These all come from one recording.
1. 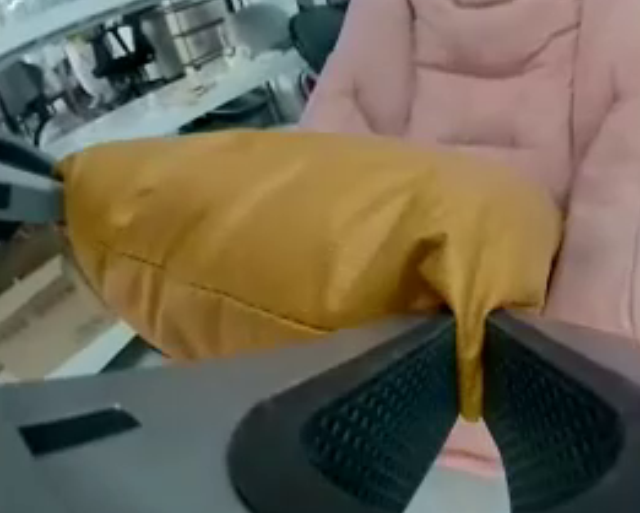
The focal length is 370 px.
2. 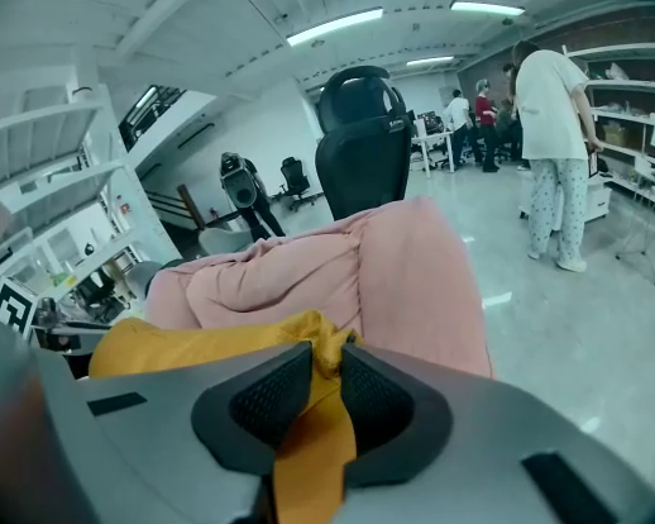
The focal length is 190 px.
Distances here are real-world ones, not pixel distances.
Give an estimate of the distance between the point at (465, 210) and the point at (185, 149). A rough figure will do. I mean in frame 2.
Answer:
About 5.59 m.
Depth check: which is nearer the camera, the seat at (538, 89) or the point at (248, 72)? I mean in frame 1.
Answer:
The seat at (538, 89).
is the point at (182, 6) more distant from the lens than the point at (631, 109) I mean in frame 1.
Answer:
Yes.
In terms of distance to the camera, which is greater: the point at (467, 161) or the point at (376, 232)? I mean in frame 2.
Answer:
The point at (467, 161).
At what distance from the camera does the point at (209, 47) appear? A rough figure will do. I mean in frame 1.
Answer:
About 3.28 m.
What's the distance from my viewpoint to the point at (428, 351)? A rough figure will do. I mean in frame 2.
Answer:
About 0.19 m.
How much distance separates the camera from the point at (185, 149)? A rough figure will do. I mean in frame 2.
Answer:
About 3.42 m.
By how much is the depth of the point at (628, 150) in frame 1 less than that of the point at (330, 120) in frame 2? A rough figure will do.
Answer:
0.06 m.
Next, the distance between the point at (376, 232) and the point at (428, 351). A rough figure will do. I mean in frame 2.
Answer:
About 0.16 m.
